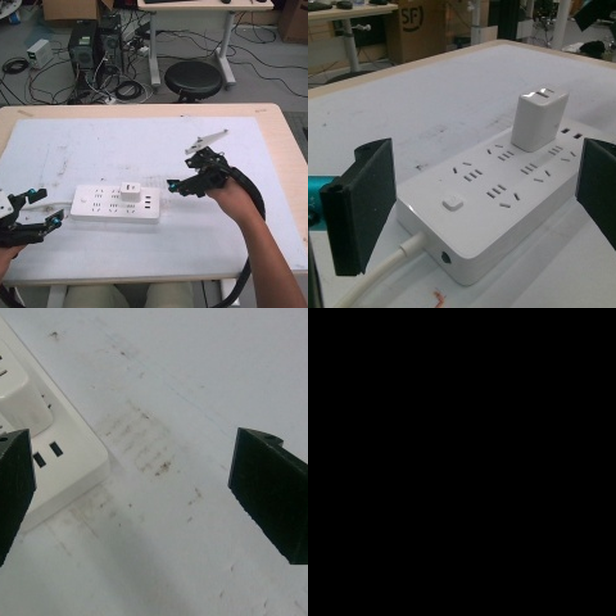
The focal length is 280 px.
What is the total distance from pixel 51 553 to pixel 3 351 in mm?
139

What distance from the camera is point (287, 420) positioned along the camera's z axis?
0.851 ft

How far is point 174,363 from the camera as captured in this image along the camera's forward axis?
274 millimetres

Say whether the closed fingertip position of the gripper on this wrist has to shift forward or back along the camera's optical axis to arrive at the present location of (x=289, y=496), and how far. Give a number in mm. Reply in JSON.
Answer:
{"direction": "back", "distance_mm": 27}

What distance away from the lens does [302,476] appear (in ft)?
0.27

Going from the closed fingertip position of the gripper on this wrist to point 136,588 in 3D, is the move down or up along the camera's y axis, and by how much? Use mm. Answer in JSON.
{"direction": "down", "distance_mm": 79}

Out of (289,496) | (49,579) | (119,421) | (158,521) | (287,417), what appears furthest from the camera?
(287,417)

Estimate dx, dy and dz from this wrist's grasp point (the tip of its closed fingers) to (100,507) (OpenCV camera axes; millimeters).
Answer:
(-32, 28, 96)

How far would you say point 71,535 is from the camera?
0.646 ft

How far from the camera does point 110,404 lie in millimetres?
247

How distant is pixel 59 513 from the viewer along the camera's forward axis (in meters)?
0.20

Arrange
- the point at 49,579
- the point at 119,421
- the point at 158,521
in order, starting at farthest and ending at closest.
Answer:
the point at 119,421, the point at 158,521, the point at 49,579

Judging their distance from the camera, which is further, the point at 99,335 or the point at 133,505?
the point at 99,335

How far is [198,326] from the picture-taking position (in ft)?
0.98

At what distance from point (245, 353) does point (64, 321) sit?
0.19 m

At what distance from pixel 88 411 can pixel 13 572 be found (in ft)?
0.47

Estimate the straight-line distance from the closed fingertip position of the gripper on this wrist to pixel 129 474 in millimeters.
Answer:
110

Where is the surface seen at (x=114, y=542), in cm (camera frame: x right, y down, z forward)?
(-2.9, 5.8, 19.9)

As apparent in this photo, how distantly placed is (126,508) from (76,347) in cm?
17.2

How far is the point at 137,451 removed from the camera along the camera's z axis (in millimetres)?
231

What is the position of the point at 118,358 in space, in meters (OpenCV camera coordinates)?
(-0.035, -0.101, 0.270)

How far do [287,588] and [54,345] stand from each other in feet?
0.93

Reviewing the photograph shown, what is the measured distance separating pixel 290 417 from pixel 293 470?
0.20m

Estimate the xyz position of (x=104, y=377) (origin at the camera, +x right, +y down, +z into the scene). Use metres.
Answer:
(-0.047, -0.079, 0.258)

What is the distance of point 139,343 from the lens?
0.921 ft

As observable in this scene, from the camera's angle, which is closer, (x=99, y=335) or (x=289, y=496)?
(x=289, y=496)
